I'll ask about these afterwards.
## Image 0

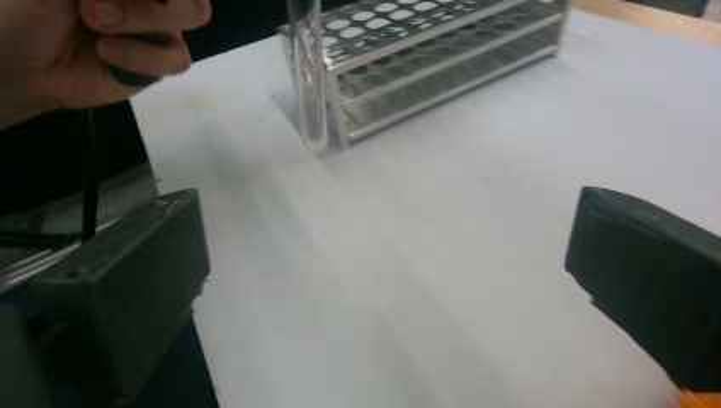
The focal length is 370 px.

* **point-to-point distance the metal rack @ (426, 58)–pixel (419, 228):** 5.9 inches
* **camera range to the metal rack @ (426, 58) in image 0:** 11.9 inches
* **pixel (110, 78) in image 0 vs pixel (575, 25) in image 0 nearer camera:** Pixel (110, 78) in image 0
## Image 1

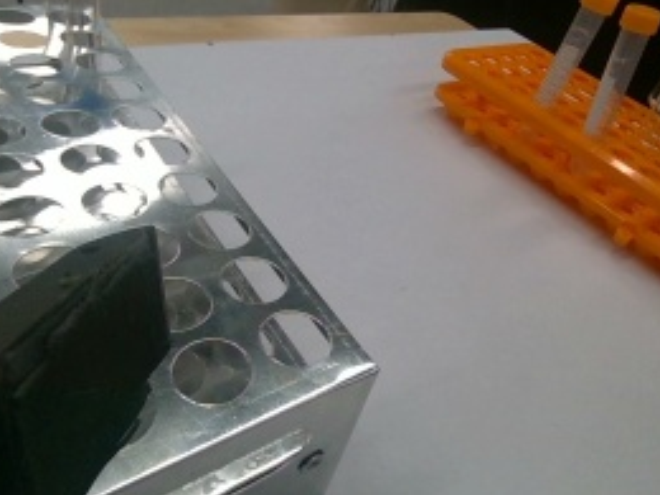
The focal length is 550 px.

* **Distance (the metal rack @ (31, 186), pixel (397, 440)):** 6.1 inches
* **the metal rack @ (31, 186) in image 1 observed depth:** 6.9 inches
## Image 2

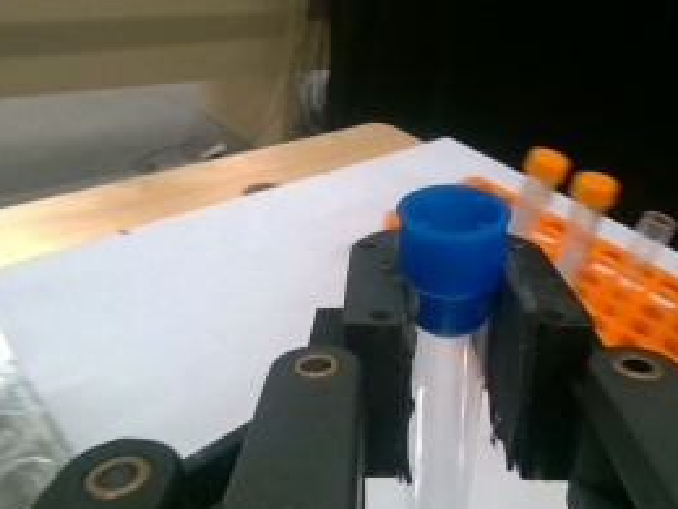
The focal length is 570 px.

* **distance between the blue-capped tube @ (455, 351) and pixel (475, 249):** 0.8 inches
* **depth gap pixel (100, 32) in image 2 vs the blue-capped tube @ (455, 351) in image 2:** 54.6 inches
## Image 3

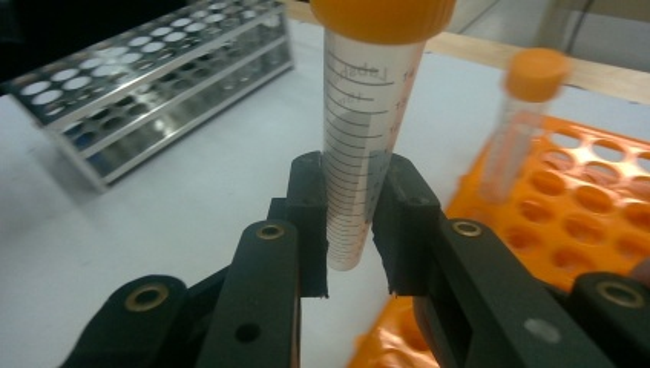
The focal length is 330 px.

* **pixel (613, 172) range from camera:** 7.5 inches
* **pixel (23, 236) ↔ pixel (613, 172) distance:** 16.1 inches
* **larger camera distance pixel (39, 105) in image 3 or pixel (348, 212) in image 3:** Pixel (39, 105) in image 3
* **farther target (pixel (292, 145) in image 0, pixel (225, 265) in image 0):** Pixel (292, 145) in image 0
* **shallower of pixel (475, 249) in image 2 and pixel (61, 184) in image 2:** Pixel (475, 249) in image 2
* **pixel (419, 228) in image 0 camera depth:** 9.5 inches
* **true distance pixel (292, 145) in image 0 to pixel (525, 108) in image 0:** 8.0 inches
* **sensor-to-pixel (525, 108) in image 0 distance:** 12.4 inches
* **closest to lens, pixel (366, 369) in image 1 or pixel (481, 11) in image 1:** Pixel (366, 369) in image 1
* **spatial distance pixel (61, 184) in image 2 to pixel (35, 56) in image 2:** 17.1 inches
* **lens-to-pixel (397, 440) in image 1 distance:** 8.4 inches
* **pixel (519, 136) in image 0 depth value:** 11.4 inches
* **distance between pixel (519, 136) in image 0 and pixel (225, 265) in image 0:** 9.4 inches
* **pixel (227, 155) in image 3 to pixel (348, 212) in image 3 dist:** 9.1 inches
